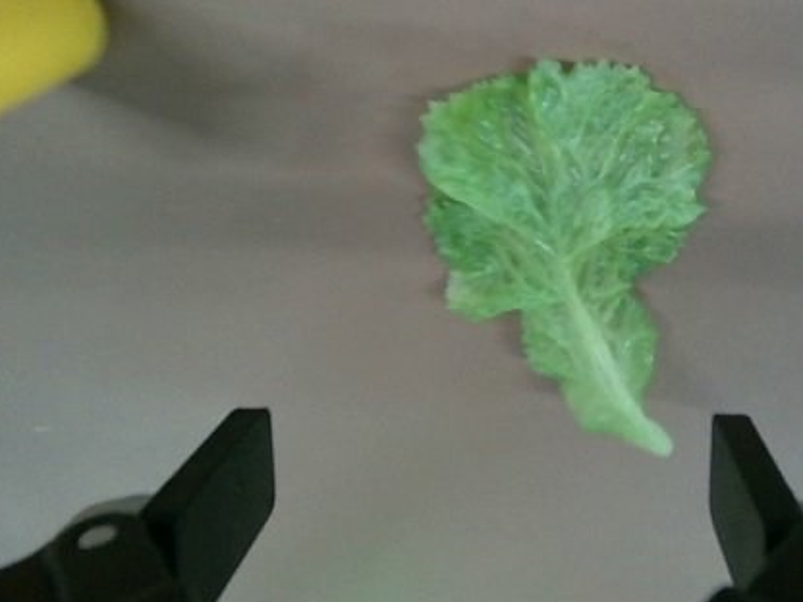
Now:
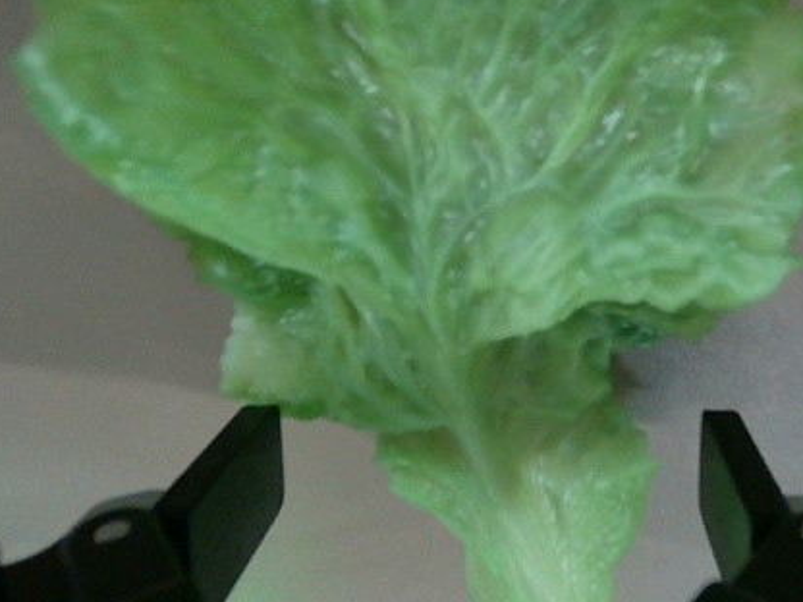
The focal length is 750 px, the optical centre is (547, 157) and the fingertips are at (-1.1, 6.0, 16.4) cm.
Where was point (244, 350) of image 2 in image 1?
[457, 291]
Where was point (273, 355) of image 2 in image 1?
[471, 293]
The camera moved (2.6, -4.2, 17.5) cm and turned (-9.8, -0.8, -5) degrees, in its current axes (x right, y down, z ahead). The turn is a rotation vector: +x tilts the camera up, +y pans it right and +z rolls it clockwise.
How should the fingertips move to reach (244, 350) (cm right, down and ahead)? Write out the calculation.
Match in image 1: (457, 291)
Lens distortion: small
Without the rotation = (457, 291) rotated by (9.8, 0.8, 5) degrees = (463, 154)
Disparity in x = 463 - 244 = 219 px
Pixels from centre = 463 - 547 = -84 px
Depth = (focal length · move right - pixels from centre · move ahead) / disparity = (750 · 2.6 - (-84) · 17.5) / 219 = (1950 - (-1470)) / 219 = 3420 / 219 = 15.6 cm
Right of the camera = (x - centre x) · depth / focal length = (244 - 547) · 15.6 / 750 = -6.3 cm
Down from the camera = (y - centre y) · depth / focal length = (350 - 157) · 15.6 / 750 = 4.0 cm
From the fingertips = (right, down, depth) - fingertips = (-6.3, 4.0, 15.6) - (-1.1, 6.0, 16.4) = (-5.2, -2.0, -0.8) cm
Between the fingers? no
